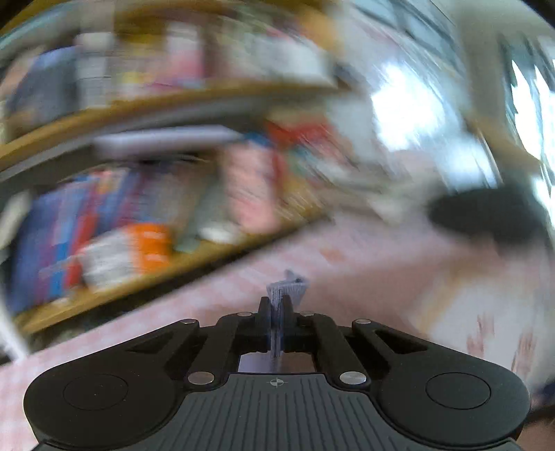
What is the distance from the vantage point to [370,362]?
0.07 metres

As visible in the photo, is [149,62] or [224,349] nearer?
[224,349]

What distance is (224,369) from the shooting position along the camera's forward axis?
0.06 meters

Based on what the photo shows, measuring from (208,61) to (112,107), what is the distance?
9.53 inches

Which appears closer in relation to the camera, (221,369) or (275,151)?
(221,369)

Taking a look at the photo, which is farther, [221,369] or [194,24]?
[194,24]

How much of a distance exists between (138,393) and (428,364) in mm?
74

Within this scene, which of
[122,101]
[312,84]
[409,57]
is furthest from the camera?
[409,57]

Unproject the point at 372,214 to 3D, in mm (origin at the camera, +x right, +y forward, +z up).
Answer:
(201, 522, 52)

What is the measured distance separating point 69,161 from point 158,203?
22.0 cm

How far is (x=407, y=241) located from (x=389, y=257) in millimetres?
59

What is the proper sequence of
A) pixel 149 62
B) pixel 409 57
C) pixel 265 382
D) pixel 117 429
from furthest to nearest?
pixel 409 57
pixel 149 62
pixel 265 382
pixel 117 429

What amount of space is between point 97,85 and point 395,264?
22.00 inches

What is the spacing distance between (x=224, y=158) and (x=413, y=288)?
41.7cm

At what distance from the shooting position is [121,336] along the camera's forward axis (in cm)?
29.8

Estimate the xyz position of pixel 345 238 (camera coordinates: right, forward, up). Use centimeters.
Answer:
(12.0, 44.8, 0.2)

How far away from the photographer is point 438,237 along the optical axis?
373 millimetres

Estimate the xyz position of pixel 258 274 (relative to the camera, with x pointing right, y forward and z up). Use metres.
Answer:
(-0.029, 0.395, -0.055)

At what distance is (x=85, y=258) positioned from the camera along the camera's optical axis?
14.01 inches

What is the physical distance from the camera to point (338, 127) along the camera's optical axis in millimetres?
662

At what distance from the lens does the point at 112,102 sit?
0.999 ft

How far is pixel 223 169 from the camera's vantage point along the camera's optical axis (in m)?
0.51

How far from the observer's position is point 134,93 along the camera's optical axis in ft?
1.06
